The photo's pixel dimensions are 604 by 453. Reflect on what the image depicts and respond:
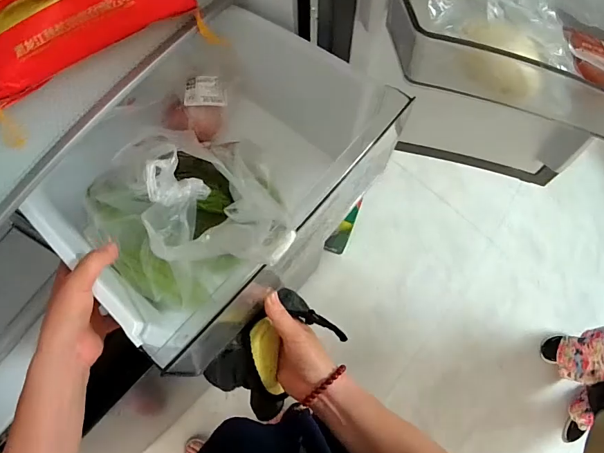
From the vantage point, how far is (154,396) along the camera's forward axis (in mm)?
1267

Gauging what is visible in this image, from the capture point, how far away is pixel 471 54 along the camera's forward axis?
0.313 metres

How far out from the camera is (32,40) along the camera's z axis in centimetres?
32.4

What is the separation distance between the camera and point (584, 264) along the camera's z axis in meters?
1.620

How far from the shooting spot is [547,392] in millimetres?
1397

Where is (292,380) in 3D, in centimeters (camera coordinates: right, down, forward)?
(-0.7, 17.2, 46.0)

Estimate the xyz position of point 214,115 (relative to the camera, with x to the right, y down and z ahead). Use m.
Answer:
(-0.111, -0.148, 0.547)

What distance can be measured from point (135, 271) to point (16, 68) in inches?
10.72

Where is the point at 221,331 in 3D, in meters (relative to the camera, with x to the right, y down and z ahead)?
(-0.088, 0.116, 0.457)

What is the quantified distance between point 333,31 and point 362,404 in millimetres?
408

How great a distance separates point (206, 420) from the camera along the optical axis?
1.379 m

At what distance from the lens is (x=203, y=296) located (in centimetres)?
45.5

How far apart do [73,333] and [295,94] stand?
15.52 inches

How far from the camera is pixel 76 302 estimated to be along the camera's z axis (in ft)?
1.055

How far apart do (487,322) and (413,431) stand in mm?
1195

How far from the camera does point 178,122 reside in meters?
0.546
